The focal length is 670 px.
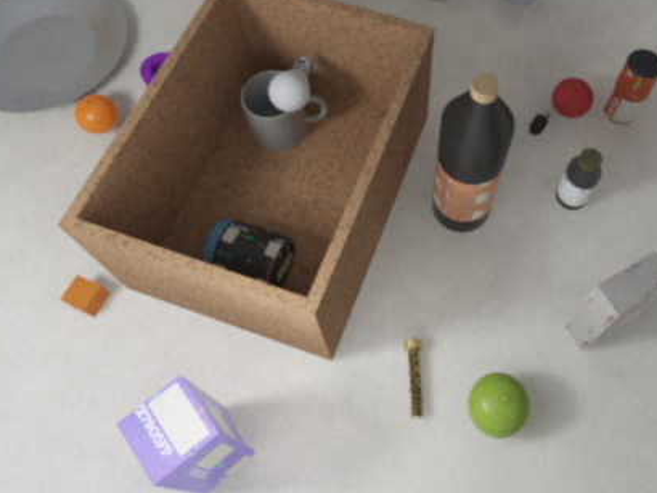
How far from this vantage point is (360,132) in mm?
1036

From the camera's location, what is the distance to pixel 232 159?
1038 millimetres

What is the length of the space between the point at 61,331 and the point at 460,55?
2.346 ft

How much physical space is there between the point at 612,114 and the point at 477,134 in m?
0.386

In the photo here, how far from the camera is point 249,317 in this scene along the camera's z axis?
84.8 centimetres

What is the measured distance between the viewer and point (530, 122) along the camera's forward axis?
3.294 ft

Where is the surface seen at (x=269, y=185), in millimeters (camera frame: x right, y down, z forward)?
(-86, -92, 1017)

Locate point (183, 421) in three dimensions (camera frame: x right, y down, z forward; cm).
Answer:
(-13.7, 16.7, 71.1)

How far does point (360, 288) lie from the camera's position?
3.106 ft

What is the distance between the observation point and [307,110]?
1.060 meters

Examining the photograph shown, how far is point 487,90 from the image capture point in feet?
2.256

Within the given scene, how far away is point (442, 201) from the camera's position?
2.966ft

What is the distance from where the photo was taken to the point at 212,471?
808mm

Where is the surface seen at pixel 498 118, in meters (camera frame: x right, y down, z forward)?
(0.190, -0.142, 0.723)
